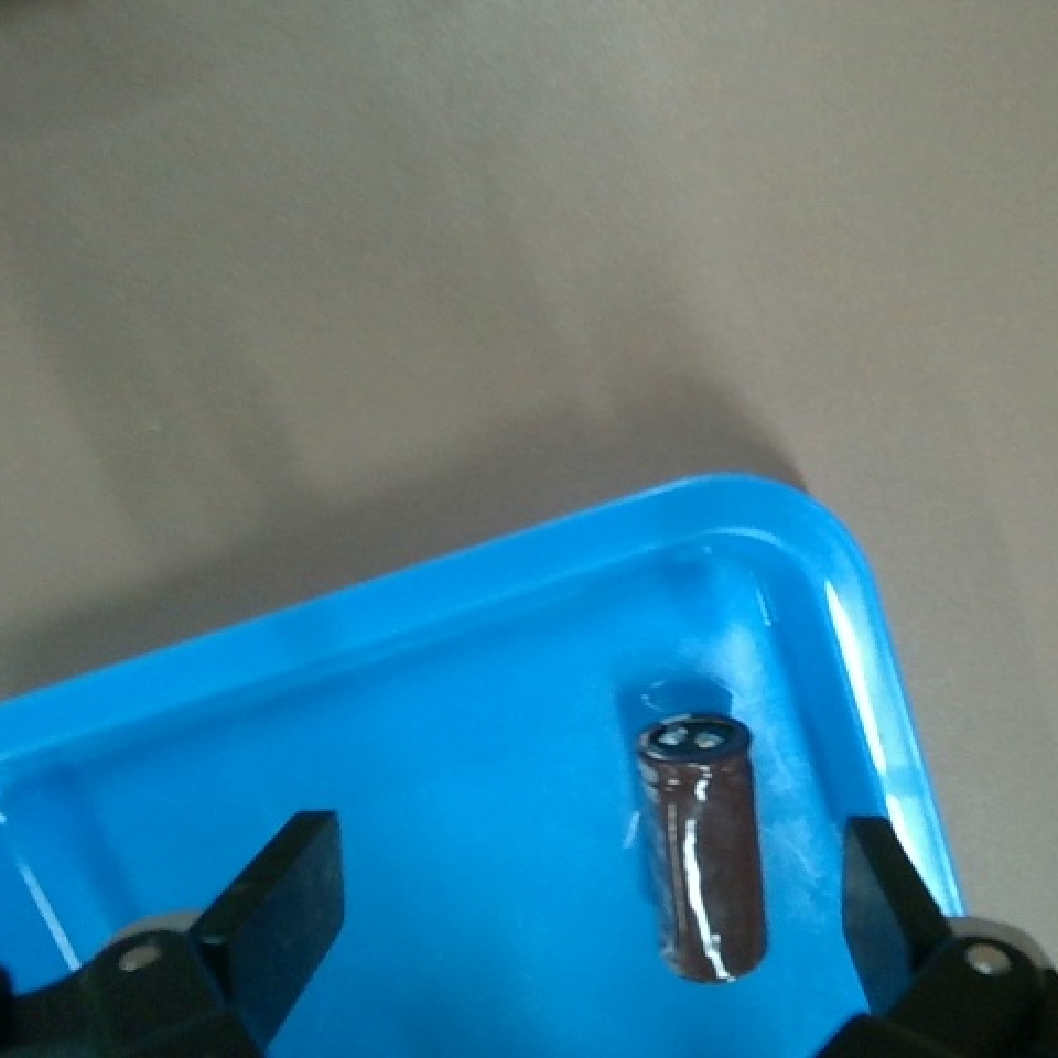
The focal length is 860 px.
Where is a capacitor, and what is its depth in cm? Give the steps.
Location: (702, 843)
Edges: (690, 715), (715, 982)
Span in pixels = sqrt((715 - 690)^2 + (982 - 715)^2) = 268 px
Actual span ≈ 6.8 cm
Distance = focal length * actual span / span in pixels = 860 * 6.8 / 268 = 21.8 cm
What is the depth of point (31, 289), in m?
0.208
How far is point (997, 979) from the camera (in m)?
0.100
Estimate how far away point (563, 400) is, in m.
0.216
